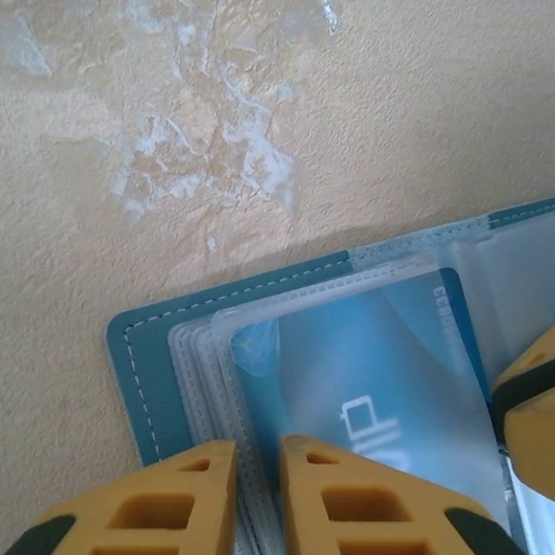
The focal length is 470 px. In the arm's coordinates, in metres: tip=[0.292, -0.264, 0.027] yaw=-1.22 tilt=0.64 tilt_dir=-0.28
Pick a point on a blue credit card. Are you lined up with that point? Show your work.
Blue credit card: pixel (372, 373)
Spot straight below the gripper: (251, 455)
Offset right in the picture ≈ 0.028 m
Offset up in the picture ≈ 0.016 m
Picture right, in the arm's axes = (cos(yaw), sin(yaw)) = (cos(-1.22), sin(-1.22)) = (0.344, -0.939)
Picture up, in the arm's axes = (-sin(yaw), cos(yaw)) = (0.939, 0.344)
Move = offset right · picture right + offset up · picture up = 0.028 · (0.344, -0.939) + 0.016 · (0.939, 0.344) = (0.025, -0.021) m
New position = tip + move = (0.292, -0.264) + (0.025, -0.021) = (0.317, -0.285) m
Distance to move = √(0.025² + (-0.021)²) = 0.033 m
Lined up (within 0.02 m)? 0.033 ≥ 0.02, so no
